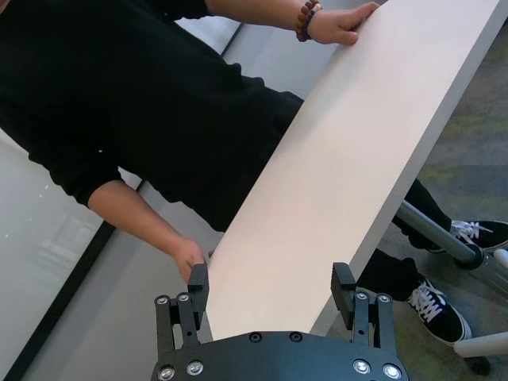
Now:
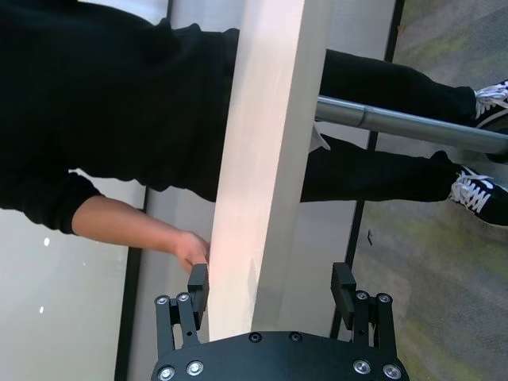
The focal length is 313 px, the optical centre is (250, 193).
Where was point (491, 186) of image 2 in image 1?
[444, 303]
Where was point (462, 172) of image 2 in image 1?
[424, 282]
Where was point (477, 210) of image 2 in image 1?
[427, 320]
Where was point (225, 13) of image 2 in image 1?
[271, 71]
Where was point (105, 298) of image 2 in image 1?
[45, 279]
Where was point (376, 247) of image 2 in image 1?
hidden
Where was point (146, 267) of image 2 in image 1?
[101, 263]
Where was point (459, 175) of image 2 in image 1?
[421, 283]
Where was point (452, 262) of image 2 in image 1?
hidden
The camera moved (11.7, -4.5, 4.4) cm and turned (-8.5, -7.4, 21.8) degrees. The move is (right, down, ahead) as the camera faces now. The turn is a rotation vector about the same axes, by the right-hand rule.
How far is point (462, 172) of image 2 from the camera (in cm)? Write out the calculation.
In image 1: (424, 282)
Lens distortion: small
Without the rotation = (424, 282) rotated by (8.5, 7.4, -21.8) degrees = (491, 157)
Disparity in x = 491 - 462 = 29 px
Pixels from centre = 491 - 250 = 241 px
Depth = (focal length * move right - pixels from centre * move ahead) / disparity = (313 * 11.7 - 241 * 4.4) / 29 = (3662.1 - 1060.4) / 29 = 2601.7 / 29 = 89.7 cm
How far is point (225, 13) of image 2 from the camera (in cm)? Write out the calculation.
In image 1: (271, 71)
Lens distortion: small
Without the rotation = (271, 71) rotated by (8.5, 7.4, -21.8) degrees = (254, 7)
Disparity in x = 254 - 225 = 29 px
Pixels from centre = 254 - 250 = 4 px
Depth = (focal length * move right - pixels from centre * move ahead) / disparity = (313 * 11.7 - 4 * 4.4) / 29 = (3662.1 - 17.6) / 29 = 3644.5 / 29 = 125.7 cm
